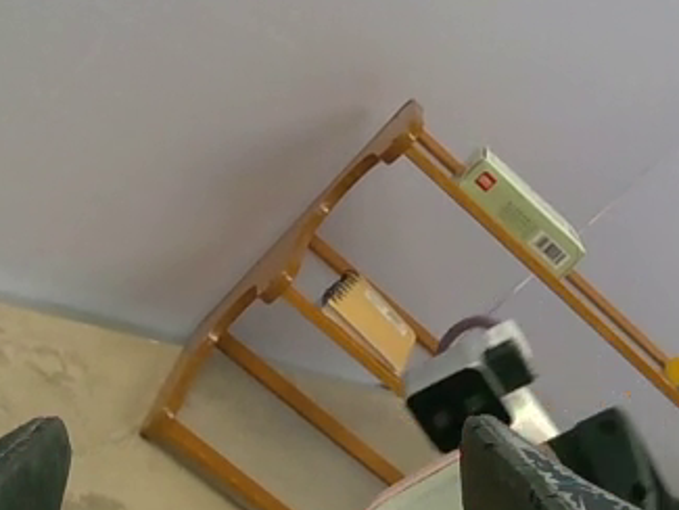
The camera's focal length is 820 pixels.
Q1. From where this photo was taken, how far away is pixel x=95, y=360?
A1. 65.4 centimeters.

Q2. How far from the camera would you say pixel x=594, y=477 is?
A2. 33.2 centimeters.

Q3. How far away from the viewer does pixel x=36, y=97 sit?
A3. 55.0 centimeters.

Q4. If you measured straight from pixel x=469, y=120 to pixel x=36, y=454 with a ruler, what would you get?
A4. 67.7 centimeters.

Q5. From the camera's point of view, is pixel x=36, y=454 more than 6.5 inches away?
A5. Nope.

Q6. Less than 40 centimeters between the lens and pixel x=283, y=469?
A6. Nope.

